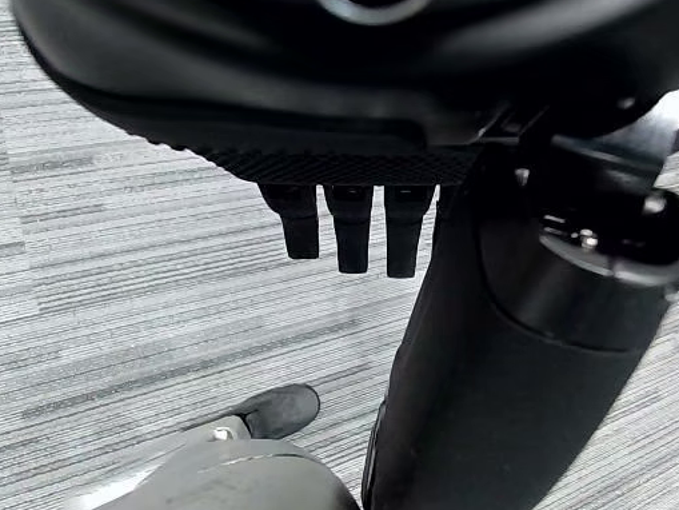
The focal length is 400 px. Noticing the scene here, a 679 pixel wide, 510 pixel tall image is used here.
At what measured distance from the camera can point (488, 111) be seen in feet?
0.183

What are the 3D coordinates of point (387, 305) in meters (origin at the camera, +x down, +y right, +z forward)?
(0.077, 0.074, 0.616)

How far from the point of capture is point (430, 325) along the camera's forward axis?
0.223ft

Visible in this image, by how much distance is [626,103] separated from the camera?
5.1cm

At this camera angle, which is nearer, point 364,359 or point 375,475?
point 375,475

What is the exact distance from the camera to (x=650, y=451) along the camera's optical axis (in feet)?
2.152

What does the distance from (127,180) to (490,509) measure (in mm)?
625

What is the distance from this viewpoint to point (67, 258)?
567 mm

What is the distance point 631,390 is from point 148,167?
0.865m

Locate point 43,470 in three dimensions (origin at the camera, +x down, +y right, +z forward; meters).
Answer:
(0.260, -0.354, 0.531)

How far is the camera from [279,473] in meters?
0.104

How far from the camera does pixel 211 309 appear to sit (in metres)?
0.578

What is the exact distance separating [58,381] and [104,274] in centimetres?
13.9

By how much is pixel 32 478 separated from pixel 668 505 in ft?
3.169

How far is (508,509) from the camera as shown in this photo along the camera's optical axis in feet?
0.234

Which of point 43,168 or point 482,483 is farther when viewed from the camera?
point 43,168

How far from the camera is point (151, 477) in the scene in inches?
4.39

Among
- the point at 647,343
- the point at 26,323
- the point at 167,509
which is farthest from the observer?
the point at 26,323

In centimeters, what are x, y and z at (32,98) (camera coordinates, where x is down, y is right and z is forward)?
(-21.0, -40.8, 59.4)

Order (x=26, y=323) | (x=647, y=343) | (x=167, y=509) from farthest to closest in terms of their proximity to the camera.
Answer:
(x=26, y=323) → (x=167, y=509) → (x=647, y=343)

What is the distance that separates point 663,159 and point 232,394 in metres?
0.580

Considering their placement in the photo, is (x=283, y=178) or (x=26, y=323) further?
(x=26, y=323)
